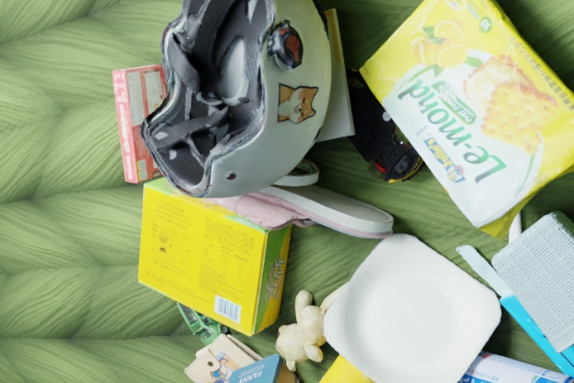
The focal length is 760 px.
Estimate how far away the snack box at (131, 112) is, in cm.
104.2
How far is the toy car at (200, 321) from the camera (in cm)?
110.2
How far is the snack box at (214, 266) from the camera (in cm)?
103.3
